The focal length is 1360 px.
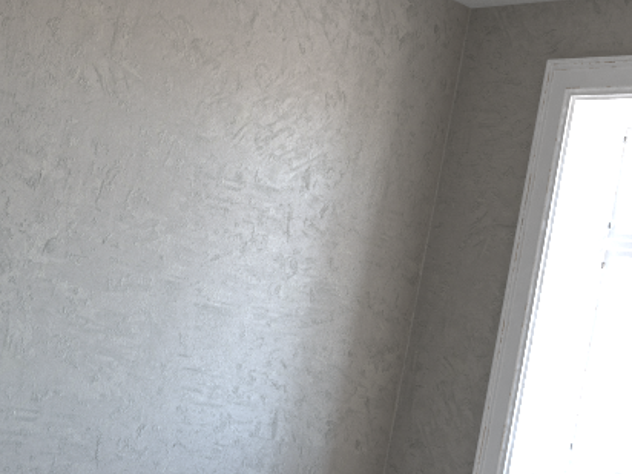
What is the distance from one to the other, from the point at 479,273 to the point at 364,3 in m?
1.49

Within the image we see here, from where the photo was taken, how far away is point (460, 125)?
7.28 m

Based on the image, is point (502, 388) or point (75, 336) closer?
point (75, 336)

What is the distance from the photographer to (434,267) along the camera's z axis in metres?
7.20

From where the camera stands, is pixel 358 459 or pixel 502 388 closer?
pixel 502 388

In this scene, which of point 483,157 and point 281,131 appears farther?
point 483,157

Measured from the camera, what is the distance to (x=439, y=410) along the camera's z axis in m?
6.96

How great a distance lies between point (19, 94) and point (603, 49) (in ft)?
9.11

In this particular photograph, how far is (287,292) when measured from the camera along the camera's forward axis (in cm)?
671

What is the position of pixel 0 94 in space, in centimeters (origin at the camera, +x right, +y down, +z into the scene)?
(-127, -58, 573)

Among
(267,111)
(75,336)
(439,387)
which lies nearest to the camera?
(75,336)

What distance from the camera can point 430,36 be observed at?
7.23m

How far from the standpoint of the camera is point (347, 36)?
687cm

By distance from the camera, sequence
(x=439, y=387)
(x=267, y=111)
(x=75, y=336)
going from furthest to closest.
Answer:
1. (x=439, y=387)
2. (x=267, y=111)
3. (x=75, y=336)

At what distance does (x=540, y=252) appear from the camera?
21.7 ft

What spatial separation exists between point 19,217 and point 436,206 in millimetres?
2384

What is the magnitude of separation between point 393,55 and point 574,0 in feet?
3.20

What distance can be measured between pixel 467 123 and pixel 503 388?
4.91 feet

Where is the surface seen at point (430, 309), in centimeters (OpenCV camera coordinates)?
(60, 38, 717)

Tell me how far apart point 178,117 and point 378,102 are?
3.96ft

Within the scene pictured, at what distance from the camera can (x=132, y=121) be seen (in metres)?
6.12

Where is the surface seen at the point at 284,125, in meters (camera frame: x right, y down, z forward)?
(-0.15, -0.54, 6.64)

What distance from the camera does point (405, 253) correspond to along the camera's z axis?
719 cm
